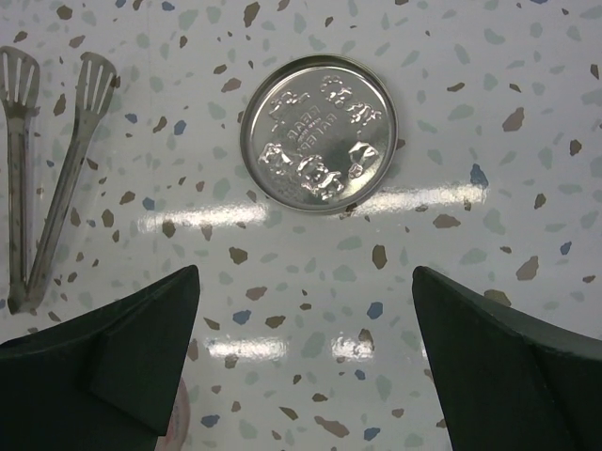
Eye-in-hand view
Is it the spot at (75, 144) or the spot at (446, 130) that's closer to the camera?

The spot at (446, 130).

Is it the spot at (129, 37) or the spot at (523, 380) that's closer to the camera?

The spot at (523, 380).

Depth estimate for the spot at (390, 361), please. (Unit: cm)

30.9cm.

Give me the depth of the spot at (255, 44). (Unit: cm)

34.6cm.

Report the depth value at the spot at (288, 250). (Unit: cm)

33.2cm.

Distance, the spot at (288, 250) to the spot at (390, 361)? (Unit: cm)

12.9cm.

